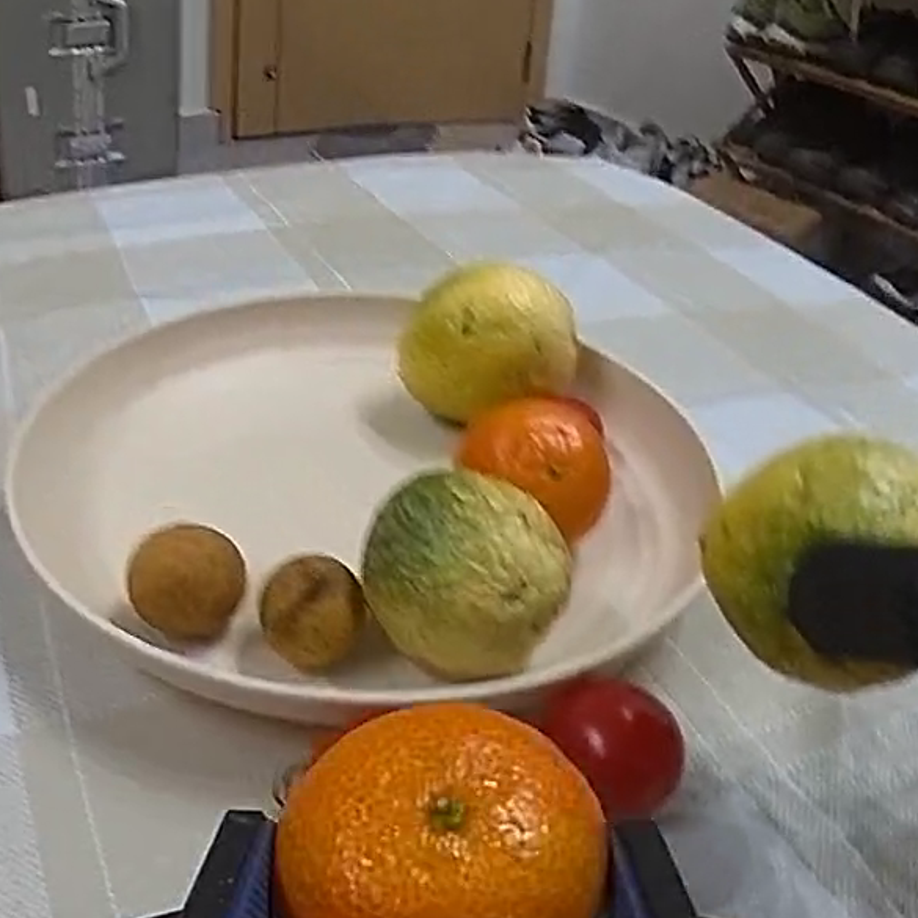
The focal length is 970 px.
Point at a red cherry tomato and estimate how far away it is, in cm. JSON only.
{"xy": [617, 744], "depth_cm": 21.9}
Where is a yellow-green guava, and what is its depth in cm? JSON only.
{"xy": [826, 548], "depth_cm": 12.5}
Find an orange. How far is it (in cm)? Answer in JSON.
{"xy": [441, 862], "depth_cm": 10.2}
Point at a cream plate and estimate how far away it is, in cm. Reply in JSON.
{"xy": [88, 454], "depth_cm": 32.9}
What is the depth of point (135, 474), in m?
0.335
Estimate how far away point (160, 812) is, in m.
0.235
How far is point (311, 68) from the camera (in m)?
2.525
